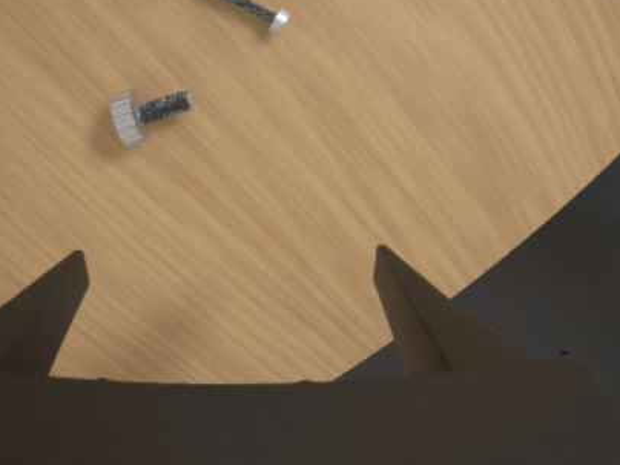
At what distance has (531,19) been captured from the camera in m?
0.194

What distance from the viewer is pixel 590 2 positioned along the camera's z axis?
19.2 cm

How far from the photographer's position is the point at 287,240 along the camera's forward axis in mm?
229

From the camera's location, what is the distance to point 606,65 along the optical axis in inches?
8.21

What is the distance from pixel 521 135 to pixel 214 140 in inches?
6.15

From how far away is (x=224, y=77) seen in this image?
0.623 ft

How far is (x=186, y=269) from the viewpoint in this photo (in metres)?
0.229

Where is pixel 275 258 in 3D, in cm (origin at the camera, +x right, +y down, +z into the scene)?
(-1.8, 1.3, 23.3)

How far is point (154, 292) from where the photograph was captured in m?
0.233

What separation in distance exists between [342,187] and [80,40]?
0.141 meters

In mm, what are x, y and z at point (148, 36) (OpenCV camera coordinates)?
(-68, -85, 176)

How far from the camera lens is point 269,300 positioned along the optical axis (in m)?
0.244

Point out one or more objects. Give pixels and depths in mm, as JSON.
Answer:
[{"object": "bolt", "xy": [140, 115], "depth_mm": 177}]
